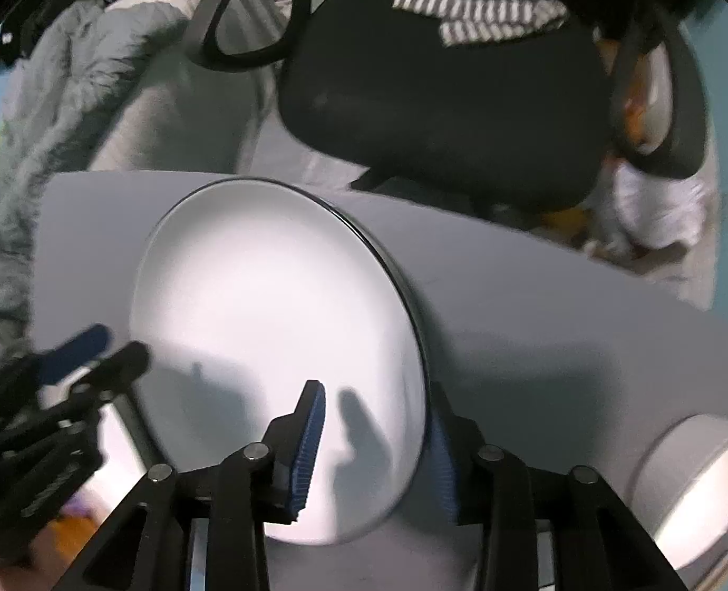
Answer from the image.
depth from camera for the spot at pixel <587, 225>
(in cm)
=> 52.5 cm
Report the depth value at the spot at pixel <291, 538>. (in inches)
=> 4.8 in
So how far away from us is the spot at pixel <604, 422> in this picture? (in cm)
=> 13.4 cm
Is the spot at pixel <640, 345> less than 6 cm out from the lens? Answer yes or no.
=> no
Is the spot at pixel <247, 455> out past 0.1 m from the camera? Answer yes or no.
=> no
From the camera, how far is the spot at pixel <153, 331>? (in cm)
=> 15.5 cm
